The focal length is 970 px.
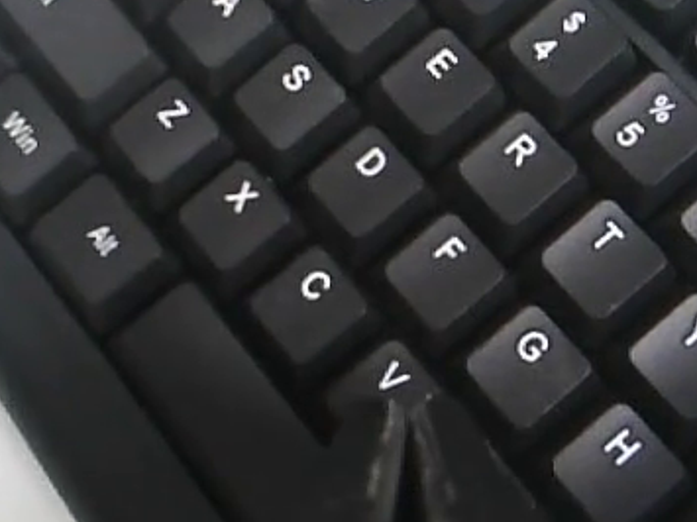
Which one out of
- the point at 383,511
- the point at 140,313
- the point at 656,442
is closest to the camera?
the point at 383,511

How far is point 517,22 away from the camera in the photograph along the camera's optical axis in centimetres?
15.3

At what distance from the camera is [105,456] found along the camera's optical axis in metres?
0.154

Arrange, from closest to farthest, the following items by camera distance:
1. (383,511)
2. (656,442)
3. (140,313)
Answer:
1. (383,511)
2. (656,442)
3. (140,313)

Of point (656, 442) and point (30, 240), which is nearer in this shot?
point (656, 442)

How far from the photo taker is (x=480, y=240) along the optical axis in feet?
0.480

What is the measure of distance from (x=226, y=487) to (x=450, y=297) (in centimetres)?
4.4

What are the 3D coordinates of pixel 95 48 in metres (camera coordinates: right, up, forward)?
(-0.042, 0.036, 0.164)

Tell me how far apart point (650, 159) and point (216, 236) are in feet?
0.221

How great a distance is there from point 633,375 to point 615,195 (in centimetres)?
2.7

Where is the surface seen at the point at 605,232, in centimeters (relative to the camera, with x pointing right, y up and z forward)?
(3.8, 0.4, 14.2)

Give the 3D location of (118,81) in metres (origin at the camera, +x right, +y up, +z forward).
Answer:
(-0.038, 0.030, 0.162)

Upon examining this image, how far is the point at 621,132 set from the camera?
14.4cm

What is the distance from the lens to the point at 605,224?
14.2 cm

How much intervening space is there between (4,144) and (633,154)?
0.335 feet

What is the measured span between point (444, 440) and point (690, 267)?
5.8 centimetres

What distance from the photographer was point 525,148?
0.481 ft

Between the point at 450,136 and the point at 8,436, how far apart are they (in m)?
0.090

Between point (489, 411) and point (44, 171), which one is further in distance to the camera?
point (44, 171)

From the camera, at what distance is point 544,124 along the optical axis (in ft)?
0.489

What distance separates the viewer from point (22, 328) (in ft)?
0.527

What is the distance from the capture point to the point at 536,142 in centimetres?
14.7
